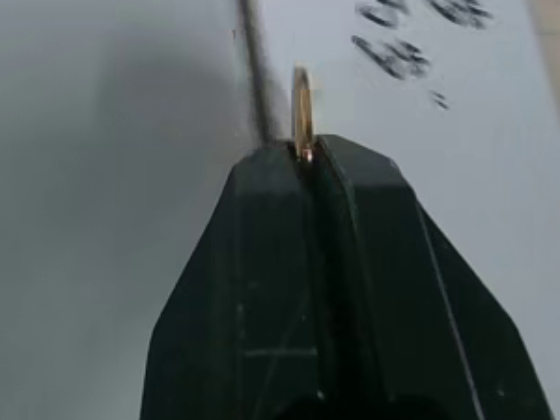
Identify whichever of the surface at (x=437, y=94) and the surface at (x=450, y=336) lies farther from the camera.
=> The surface at (x=437, y=94).
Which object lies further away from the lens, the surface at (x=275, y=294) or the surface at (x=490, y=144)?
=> The surface at (x=490, y=144).
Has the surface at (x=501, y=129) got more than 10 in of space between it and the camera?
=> No.
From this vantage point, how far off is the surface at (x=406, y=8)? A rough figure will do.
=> Approximately 6 in.
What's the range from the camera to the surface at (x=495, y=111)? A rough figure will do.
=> Approximately 6 in.
